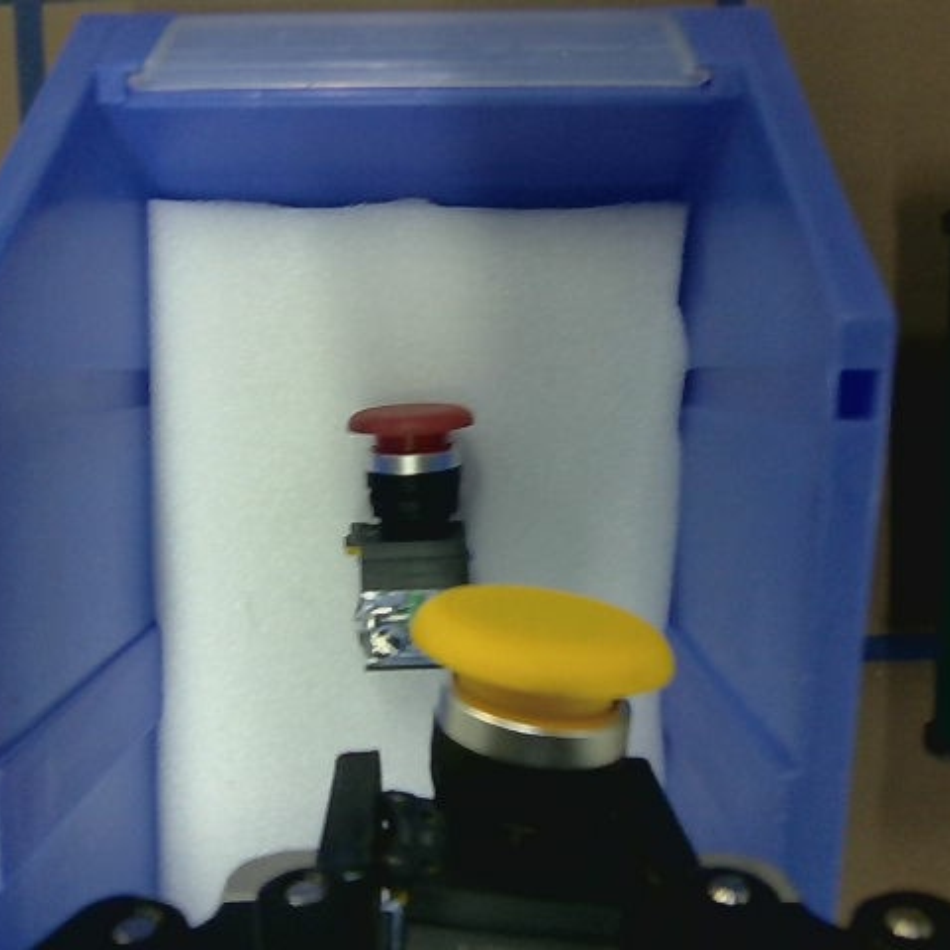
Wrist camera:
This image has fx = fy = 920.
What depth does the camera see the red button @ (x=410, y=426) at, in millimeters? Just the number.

262

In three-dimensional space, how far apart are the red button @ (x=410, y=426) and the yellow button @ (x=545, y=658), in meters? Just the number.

0.132

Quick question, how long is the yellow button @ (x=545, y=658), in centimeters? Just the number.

4.2

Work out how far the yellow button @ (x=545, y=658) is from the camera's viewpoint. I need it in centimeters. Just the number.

13.9

